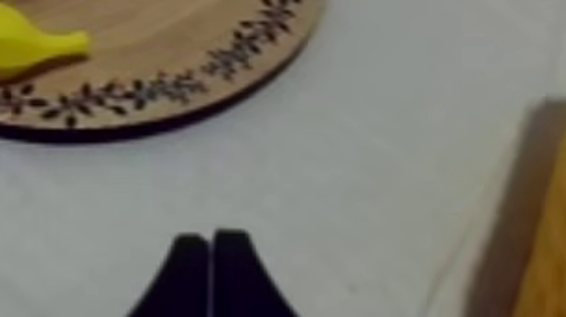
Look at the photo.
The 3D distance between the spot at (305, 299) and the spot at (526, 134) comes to 0.17 m.
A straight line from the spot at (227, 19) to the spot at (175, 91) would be 0.06 m long.
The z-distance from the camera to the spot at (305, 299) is 0.29 m.
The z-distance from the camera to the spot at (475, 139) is 0.37 m.
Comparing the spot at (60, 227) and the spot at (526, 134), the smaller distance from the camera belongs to the spot at (60, 227).
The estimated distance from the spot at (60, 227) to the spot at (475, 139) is 0.21 m.
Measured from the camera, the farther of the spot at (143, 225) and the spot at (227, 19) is the spot at (227, 19).
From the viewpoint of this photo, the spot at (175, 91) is 0.32 m away.
